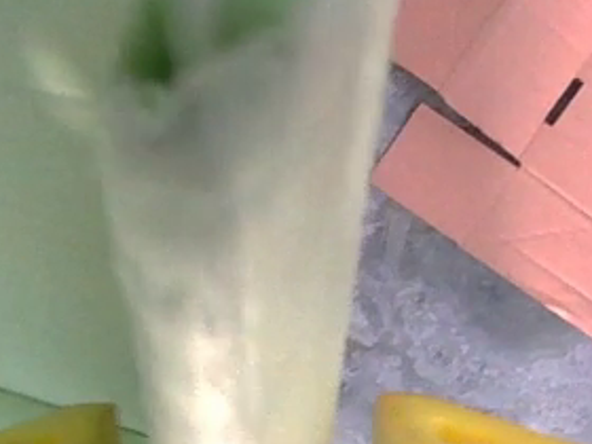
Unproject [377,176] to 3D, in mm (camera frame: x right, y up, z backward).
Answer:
(29, 17, -305)

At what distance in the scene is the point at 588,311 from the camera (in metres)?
0.333

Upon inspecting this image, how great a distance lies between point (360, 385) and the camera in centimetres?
31.6

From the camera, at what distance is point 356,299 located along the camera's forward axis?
1.021 feet

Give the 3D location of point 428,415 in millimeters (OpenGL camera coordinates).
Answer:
(13, -20, -89)

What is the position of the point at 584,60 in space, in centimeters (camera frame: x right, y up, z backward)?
(10.5, 6.0, -30.5)

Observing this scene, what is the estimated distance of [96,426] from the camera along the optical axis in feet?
0.278

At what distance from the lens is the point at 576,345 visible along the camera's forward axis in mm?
337

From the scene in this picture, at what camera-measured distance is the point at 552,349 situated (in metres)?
0.335

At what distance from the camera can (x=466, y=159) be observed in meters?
0.309

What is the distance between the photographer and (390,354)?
0.318 meters

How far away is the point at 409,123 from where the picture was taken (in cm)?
30.3
